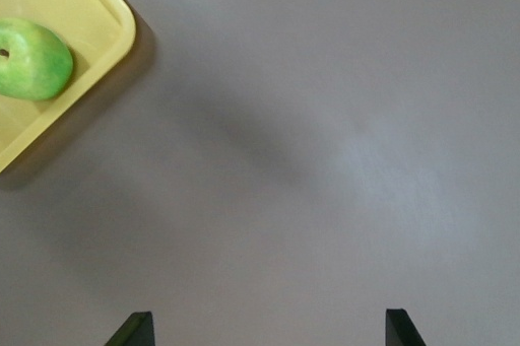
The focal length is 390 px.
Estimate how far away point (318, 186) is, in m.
0.434
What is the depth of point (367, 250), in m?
0.437
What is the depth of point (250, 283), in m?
0.449
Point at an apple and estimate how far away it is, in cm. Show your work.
Position in the image: (21, 59)
Edge pixels: (3, 95), (38, 25)
Span in pixels = √((38 - 3)² + (95 - 25)²) = 78 px
True span ≈ 7.6 cm
Depth = focal length × true span / span in pixels = 390 × 7.6 / 78 = 38.0 cm
